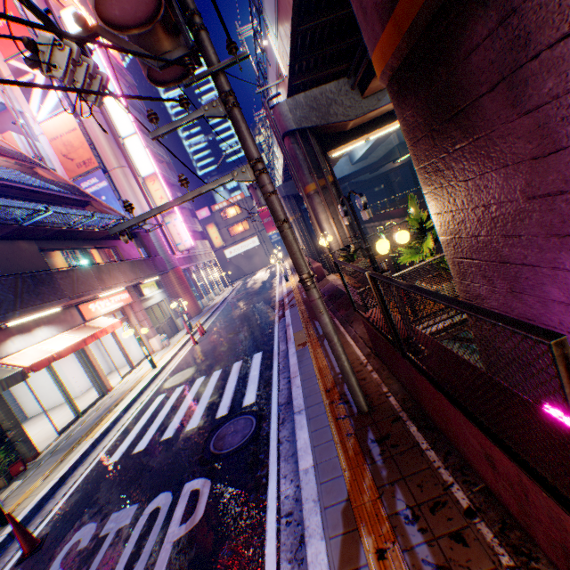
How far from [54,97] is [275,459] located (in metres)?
28.9

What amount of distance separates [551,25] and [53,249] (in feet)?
54.4

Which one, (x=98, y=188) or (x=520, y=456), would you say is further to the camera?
(x=98, y=188)

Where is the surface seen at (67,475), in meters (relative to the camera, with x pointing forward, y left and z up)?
(7.20, 5.50, -4.80)

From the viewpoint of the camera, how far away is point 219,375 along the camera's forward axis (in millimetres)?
9578

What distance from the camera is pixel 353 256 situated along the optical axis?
13438 mm

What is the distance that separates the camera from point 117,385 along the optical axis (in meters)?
13.4

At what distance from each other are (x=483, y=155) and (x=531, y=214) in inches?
33.8

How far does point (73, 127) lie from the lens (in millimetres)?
21453

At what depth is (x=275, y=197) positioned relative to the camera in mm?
4082

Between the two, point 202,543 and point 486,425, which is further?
point 202,543

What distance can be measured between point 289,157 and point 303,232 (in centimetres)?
2142

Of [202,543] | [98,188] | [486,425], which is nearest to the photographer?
[486,425]

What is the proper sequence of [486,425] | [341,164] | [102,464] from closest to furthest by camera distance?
[486,425] < [102,464] < [341,164]

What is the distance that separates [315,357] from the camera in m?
7.23

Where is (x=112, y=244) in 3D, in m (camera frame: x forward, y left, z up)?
(17.47, 10.56, 2.48)

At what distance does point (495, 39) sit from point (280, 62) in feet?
40.6

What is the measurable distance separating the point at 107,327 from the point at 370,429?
40.1 feet

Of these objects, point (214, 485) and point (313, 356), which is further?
point (313, 356)

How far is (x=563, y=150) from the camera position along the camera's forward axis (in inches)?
97.0

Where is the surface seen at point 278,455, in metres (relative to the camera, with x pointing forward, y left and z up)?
(4.84, 0.11, -2.89)

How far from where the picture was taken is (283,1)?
9.17 meters

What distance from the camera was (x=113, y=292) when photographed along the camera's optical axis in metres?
14.2
